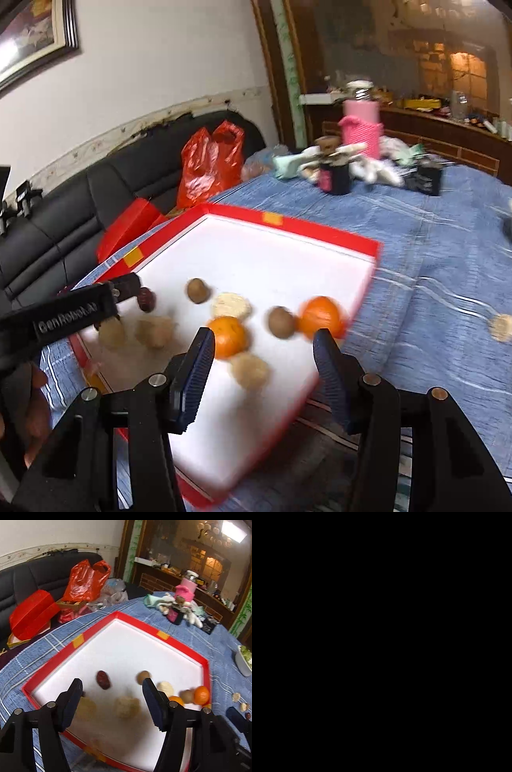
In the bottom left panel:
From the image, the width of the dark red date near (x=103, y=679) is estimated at 1.9 cm.
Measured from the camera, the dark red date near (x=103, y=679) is 16.9 cm away.
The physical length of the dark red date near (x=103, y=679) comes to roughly 3.1 cm.
